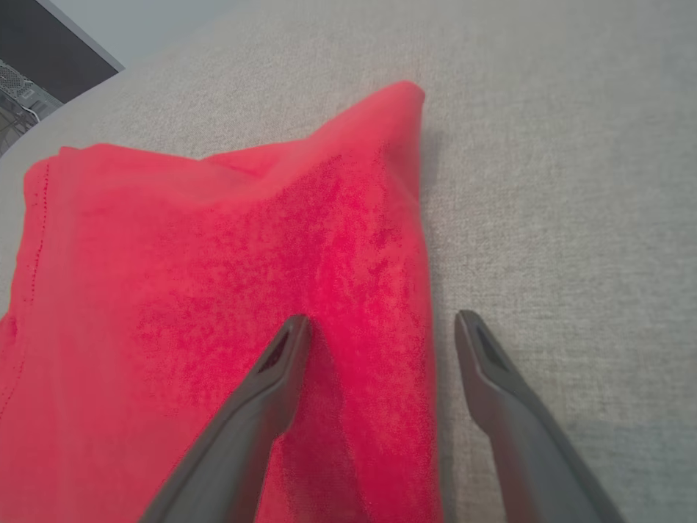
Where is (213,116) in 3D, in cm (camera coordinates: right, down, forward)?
(-8.4, -9.0, 23.7)

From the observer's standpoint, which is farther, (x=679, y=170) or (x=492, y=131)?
(x=492, y=131)

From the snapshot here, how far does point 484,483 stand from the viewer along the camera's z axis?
83 mm

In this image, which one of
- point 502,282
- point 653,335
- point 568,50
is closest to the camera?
point 653,335

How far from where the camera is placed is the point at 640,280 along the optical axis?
89 millimetres

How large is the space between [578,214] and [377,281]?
6.4 centimetres

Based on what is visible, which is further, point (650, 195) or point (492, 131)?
point (492, 131)

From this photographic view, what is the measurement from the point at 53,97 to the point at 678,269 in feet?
5.19

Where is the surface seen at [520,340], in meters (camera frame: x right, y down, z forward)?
(0.049, 0.022, 0.098)

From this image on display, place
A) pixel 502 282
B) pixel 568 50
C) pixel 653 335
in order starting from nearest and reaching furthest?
pixel 653 335 → pixel 502 282 → pixel 568 50

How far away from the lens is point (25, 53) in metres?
1.18

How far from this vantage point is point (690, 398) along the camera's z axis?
75 millimetres

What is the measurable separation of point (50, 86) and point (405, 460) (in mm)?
1622

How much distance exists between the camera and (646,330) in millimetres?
84

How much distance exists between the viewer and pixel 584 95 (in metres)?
0.12

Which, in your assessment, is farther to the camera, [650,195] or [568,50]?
[568,50]

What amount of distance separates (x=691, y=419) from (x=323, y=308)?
0.10 metres

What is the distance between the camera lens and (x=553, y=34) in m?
0.14

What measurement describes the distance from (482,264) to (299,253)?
0.06 m

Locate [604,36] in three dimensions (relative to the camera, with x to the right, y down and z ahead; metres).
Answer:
(0.090, -0.080, 0.124)

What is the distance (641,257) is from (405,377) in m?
0.07

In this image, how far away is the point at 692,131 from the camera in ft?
0.32

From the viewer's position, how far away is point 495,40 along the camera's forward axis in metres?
0.15
